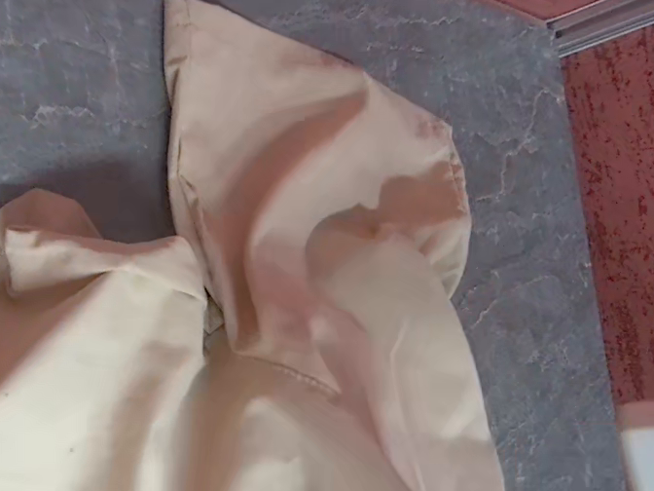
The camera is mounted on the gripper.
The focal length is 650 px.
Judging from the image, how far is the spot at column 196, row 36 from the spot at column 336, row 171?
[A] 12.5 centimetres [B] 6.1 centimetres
[A]
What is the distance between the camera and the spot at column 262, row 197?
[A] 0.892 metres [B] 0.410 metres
[B]
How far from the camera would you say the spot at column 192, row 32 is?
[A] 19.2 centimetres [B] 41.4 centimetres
[B]
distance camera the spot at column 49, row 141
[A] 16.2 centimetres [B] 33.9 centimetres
[B]
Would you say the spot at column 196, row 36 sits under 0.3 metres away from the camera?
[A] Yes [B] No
[B]
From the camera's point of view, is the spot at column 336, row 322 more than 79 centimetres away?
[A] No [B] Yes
[A]
